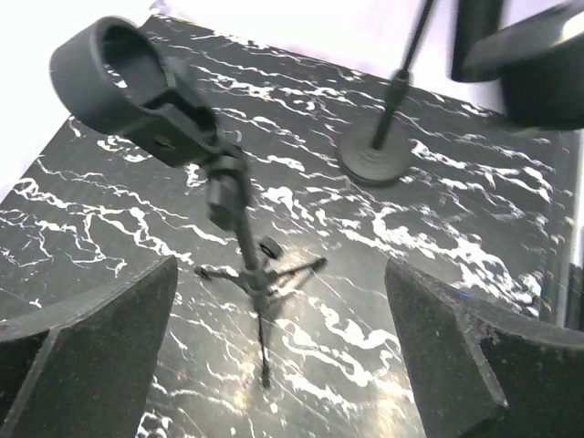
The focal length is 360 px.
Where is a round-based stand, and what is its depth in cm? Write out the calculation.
Pixel: (374, 168)
Edge pixels: (338, 153), (411, 153)
Apparent size = 411 - 338 = 73 px
Real size ≈ 10.2 cm
Distance = focal length * real size / apparent size = 360 * 10.2 / 73 = 50.3 cm
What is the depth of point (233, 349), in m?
0.412
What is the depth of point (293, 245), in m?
0.461
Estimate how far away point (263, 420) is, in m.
0.383
